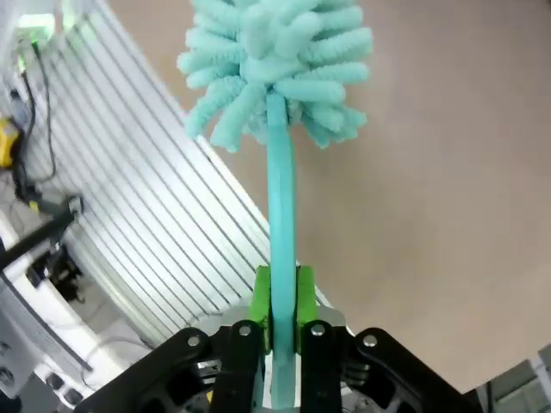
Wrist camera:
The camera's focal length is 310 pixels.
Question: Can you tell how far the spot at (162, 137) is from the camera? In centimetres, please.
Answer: 46 cm

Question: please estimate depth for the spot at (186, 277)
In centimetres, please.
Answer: 56 cm

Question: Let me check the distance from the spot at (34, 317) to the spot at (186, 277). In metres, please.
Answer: 0.44 m

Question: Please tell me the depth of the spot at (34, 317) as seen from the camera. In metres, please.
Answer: 0.56 m

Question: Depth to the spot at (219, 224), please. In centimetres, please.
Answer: 50 cm

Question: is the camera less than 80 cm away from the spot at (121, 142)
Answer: yes

